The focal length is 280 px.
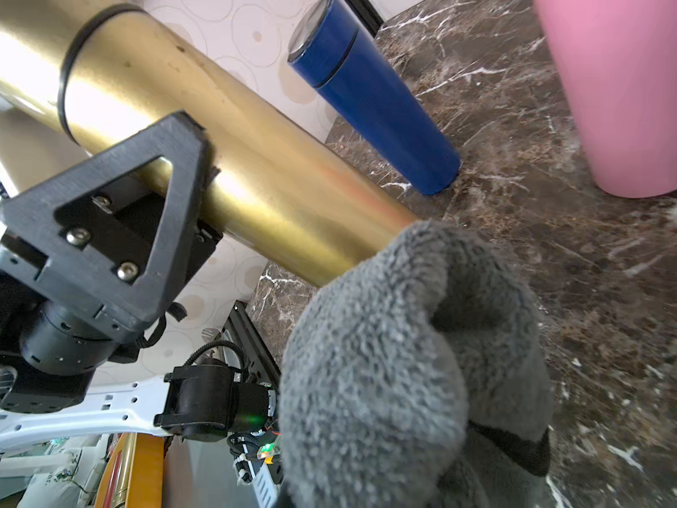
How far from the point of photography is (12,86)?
0.112 metres

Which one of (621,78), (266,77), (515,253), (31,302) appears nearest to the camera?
(621,78)

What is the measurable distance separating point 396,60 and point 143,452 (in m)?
0.971

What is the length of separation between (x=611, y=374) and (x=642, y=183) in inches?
5.01

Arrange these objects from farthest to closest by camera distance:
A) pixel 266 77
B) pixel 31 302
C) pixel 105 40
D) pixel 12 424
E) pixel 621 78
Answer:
pixel 266 77 → pixel 12 424 → pixel 31 302 → pixel 621 78 → pixel 105 40

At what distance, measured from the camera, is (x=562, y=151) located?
0.266 m

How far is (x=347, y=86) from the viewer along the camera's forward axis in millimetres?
254

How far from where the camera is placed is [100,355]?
19.7 centimetres

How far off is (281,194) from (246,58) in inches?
24.21

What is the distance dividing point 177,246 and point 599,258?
290 millimetres

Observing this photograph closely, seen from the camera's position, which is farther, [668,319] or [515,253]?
[515,253]

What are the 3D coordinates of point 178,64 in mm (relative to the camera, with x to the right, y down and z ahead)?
(-64, -71, 114)

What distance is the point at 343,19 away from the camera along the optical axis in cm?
22.9

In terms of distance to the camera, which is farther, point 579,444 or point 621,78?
point 579,444

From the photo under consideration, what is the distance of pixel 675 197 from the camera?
19.9 cm

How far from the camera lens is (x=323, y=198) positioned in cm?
12.6

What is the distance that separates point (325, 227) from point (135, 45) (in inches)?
3.85

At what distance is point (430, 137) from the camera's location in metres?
0.312

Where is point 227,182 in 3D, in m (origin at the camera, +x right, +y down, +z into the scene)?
(-0.047, -0.028, 0.119)

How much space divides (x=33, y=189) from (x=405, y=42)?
2.063ft

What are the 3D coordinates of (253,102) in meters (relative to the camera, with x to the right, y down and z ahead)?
(-0.037, -0.062, 0.125)

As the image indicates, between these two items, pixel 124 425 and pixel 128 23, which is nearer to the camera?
pixel 128 23

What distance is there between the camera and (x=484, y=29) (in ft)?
1.321
